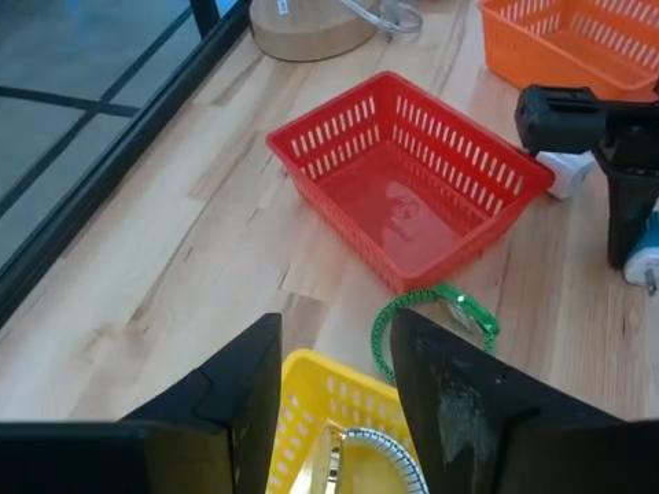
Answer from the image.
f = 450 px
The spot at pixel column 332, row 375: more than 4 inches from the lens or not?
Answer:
yes
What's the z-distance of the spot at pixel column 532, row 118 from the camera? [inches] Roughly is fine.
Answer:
Around 9 inches.
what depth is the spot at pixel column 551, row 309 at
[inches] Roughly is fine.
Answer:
I'd estimate 11 inches.
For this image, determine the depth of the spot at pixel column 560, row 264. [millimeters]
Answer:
Somewhere near 290 millimeters.
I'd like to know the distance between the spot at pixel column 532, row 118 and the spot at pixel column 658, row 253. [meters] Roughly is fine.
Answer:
That's roughly 0.11 meters.
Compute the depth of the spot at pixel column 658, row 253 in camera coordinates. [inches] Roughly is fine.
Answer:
Somewhere near 10 inches.
